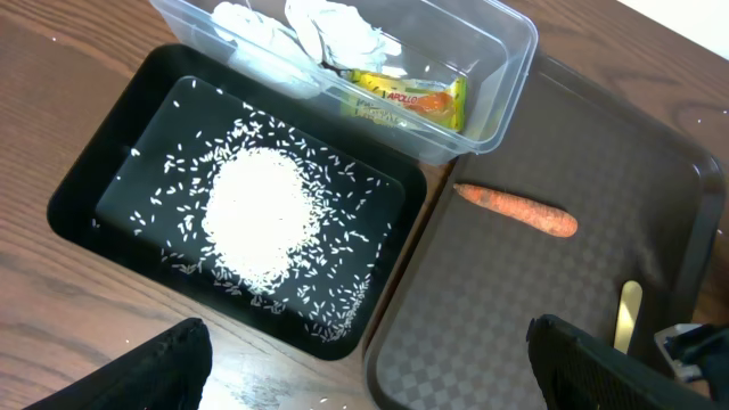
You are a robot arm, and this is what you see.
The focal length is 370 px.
From this photo, how wide is the white rice in mm? Answer in JSON.
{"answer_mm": 99}
How far is the black tray at (x=79, y=181) away from the white rice at (x=256, y=211) in mm? Answer in JSON.
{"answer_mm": 143}
